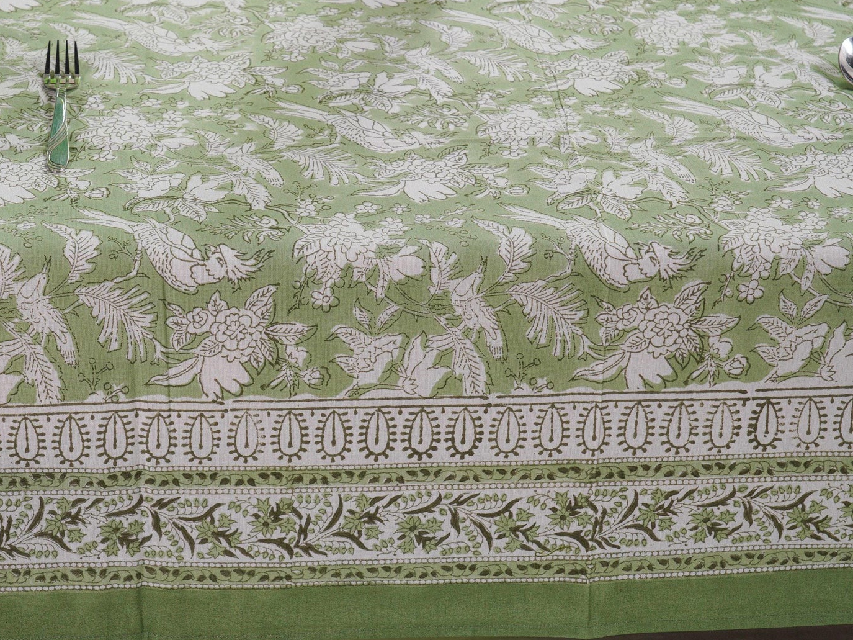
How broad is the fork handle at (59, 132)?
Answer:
1.4 cm
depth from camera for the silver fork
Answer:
117.7 cm
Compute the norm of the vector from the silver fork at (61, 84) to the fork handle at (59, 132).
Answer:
7.4 cm
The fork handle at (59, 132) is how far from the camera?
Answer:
111.6 cm
